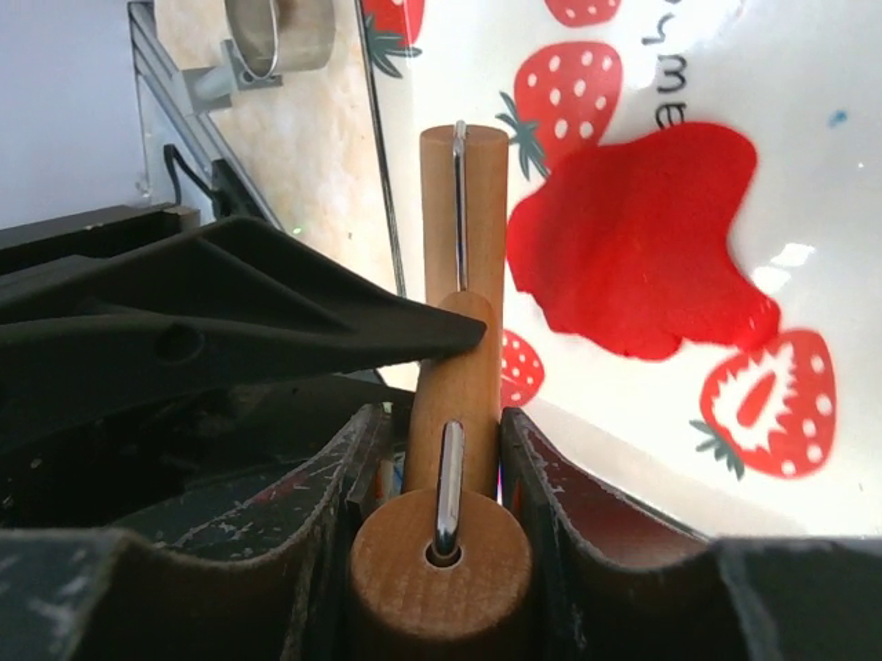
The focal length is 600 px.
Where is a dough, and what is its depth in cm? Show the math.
Pixel: (634, 241)
Edge pixels: (623, 143), (654, 361)
Size in pixels = √((654 − 623)² + (361 − 143)²) = 220 px
Physical size ≈ 8.4 cm
Distance from the camera = focal length × physical size ÷ size in pixels = 600 × 8.4 ÷ 220 = 22.9 cm
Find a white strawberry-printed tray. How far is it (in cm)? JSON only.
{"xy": [868, 152], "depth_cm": 15.7}
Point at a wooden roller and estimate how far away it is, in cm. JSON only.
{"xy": [462, 372], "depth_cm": 16.1}
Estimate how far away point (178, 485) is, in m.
0.144
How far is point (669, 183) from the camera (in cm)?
20.5
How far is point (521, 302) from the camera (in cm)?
28.6
